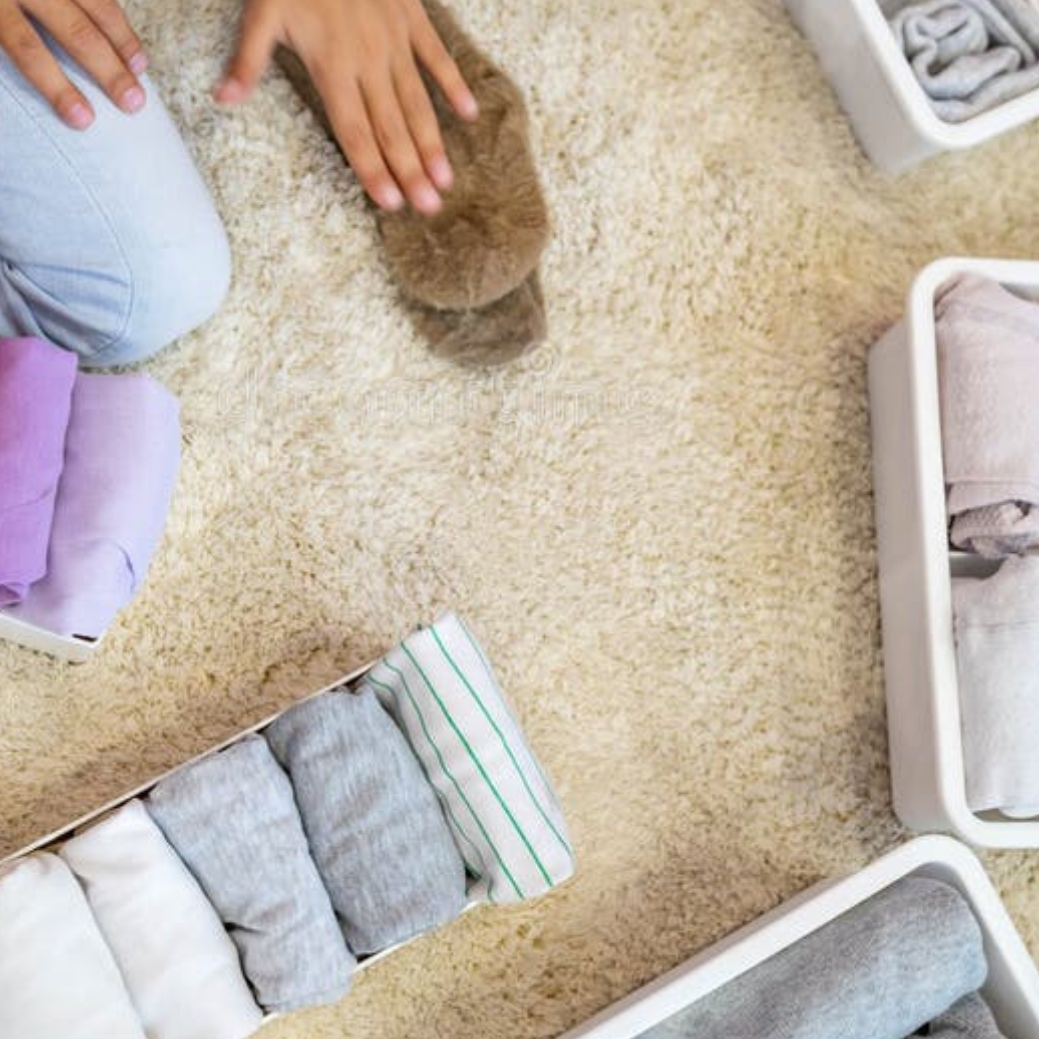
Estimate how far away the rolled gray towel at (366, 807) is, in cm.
98.5
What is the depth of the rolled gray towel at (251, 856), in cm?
96.6
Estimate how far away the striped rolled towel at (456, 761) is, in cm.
99.2
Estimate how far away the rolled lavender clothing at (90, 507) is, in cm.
99.5
